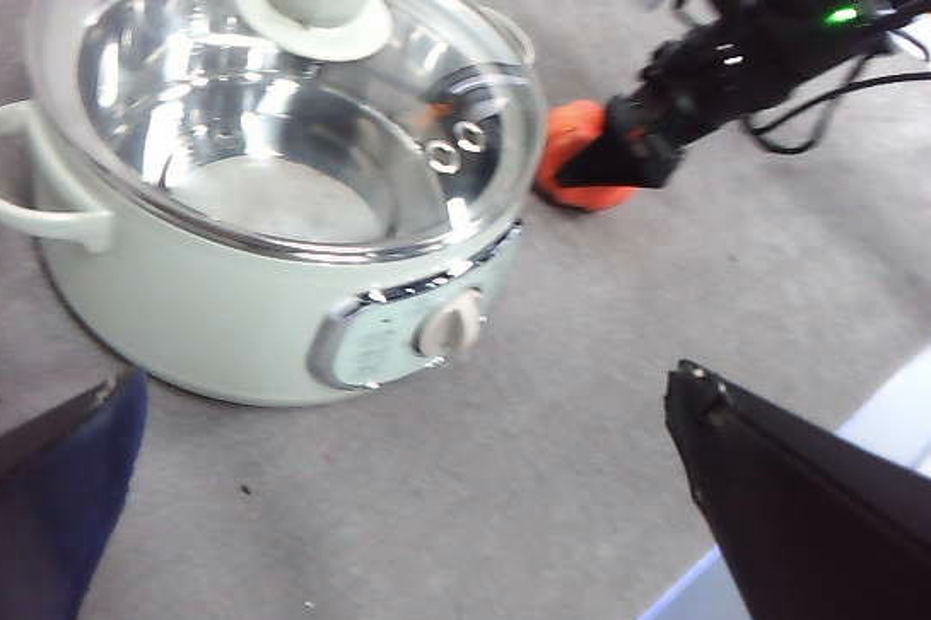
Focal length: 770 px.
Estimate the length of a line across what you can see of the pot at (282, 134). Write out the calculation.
Physical span ≈ 23.8 cm
Edge pixels: (26, 32), (498, 287)
Span in pixels = √((498 − 26)² + (287 − 32)²) = 536 px
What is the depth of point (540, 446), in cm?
42.8
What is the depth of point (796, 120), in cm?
72.6
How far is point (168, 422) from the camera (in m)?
0.385
